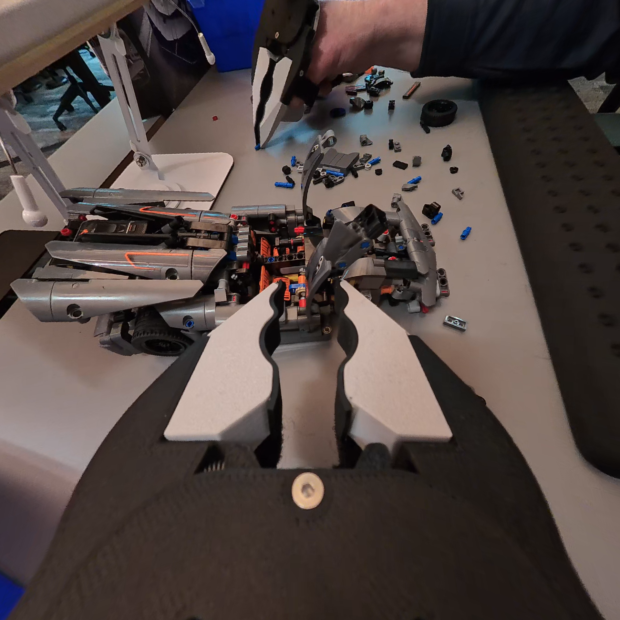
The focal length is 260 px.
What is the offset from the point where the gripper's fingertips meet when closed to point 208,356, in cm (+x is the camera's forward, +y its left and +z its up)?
(-6.7, 3.3, -3.1)

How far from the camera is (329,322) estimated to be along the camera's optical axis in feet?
0.681

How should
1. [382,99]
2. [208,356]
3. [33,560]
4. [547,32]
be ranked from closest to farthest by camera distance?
[208,356] → [33,560] → [547,32] → [382,99]

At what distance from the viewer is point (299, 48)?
0.290 metres

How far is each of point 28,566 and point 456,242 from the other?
1.289 ft

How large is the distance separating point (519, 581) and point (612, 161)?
14.62 inches

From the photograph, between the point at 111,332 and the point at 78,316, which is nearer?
the point at 78,316

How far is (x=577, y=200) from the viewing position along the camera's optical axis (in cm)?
22.6

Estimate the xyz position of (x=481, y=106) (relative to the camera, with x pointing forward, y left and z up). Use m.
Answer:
(0.347, -0.229, 0.271)

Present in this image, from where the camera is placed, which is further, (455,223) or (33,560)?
(455,223)

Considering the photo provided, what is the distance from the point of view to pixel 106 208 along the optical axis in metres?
0.177

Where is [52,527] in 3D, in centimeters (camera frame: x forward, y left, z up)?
(17.0, 16.8, -14.2)

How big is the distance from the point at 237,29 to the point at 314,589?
28.41 inches

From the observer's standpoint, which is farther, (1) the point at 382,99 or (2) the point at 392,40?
(1) the point at 382,99

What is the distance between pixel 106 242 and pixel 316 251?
0.453ft

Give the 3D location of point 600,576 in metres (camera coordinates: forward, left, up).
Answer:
(0.130, -0.145, -0.133)

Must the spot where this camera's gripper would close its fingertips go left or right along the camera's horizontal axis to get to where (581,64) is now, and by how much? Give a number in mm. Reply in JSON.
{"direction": "right", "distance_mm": 314}

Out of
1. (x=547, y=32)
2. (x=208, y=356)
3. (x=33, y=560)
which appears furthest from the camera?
(x=547, y=32)

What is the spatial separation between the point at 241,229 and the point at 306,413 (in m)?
0.147

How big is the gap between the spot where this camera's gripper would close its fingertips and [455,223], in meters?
0.192

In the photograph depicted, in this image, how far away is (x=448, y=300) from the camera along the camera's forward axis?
217mm

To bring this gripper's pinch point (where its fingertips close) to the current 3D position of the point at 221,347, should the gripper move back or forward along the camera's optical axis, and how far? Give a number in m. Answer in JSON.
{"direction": "back", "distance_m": 0.064}

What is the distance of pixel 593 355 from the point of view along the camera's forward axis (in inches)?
6.49

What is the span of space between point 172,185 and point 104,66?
27.3cm

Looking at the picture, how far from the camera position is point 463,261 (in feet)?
0.769

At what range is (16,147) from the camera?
200 millimetres

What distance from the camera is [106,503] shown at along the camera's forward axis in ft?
0.166
